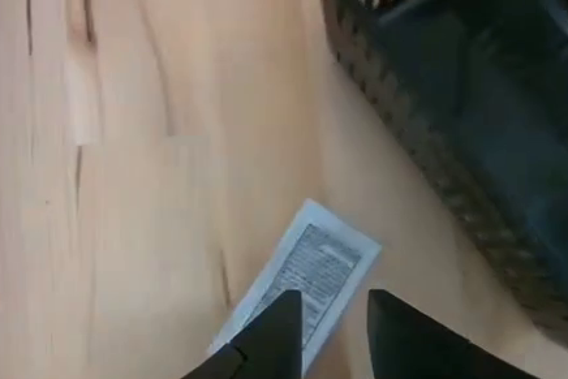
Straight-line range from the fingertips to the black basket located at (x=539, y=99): 4.6 inches.
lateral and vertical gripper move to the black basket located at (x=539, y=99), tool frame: 3.2 inches right, 2.0 inches up.
